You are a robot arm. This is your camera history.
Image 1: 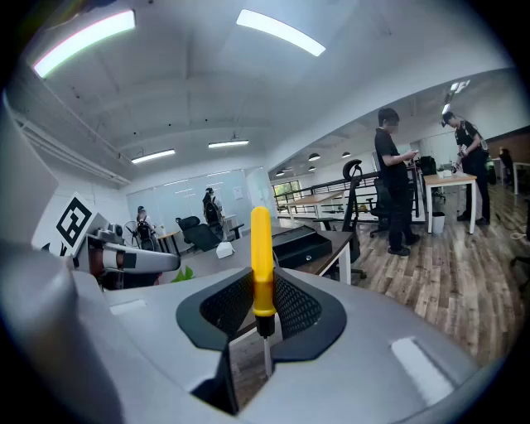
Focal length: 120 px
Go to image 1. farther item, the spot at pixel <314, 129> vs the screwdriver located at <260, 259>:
the spot at pixel <314, 129>
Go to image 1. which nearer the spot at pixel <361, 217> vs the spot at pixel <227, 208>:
the spot at pixel <361, 217>
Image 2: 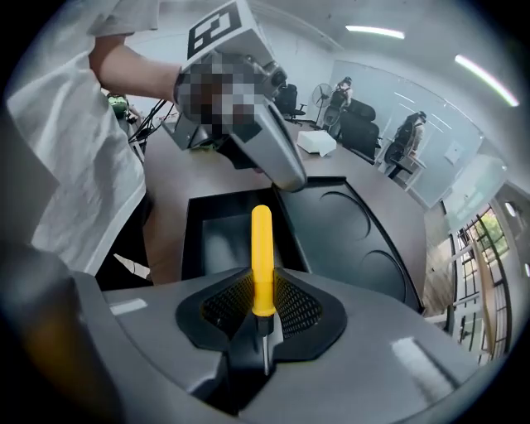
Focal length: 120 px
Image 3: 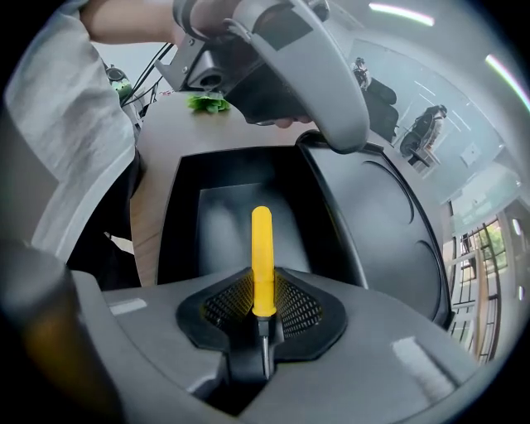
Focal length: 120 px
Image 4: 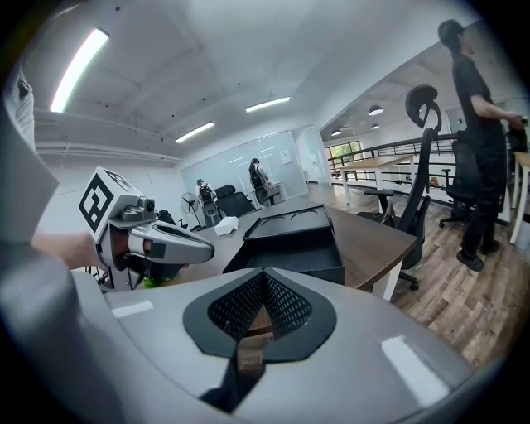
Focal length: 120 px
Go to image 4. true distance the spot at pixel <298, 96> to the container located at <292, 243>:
4.9m
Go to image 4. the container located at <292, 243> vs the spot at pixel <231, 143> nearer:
the container located at <292, 243>
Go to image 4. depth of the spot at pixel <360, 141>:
3.7m
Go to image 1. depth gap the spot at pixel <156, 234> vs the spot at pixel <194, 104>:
0.6m
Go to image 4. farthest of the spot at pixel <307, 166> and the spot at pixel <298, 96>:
the spot at pixel <307, 166>
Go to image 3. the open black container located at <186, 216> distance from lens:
0.1m
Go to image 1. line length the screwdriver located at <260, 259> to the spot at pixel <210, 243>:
1.7m
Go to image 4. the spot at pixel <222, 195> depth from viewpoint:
1.8m
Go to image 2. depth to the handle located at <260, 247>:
0.1m
